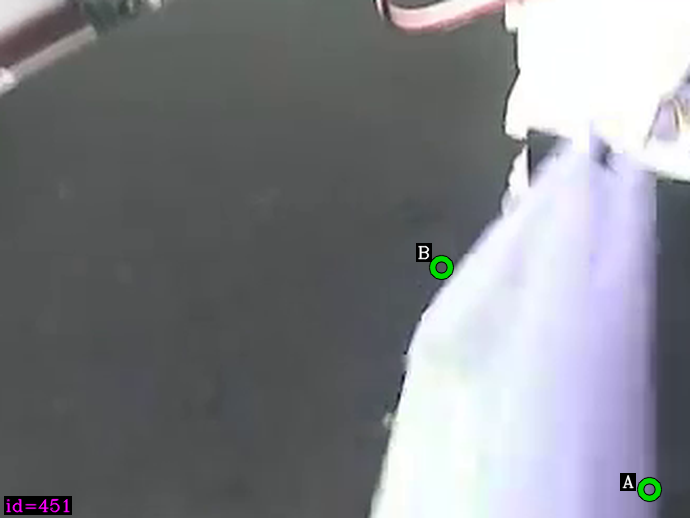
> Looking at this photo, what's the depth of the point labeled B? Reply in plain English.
Measured from the camera, the point labeled B is 0.382 m away.
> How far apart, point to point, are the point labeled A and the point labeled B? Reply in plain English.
The vector from the point labeled A to the point labeled B has a length of 0.115 m.
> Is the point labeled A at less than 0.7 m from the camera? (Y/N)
Y
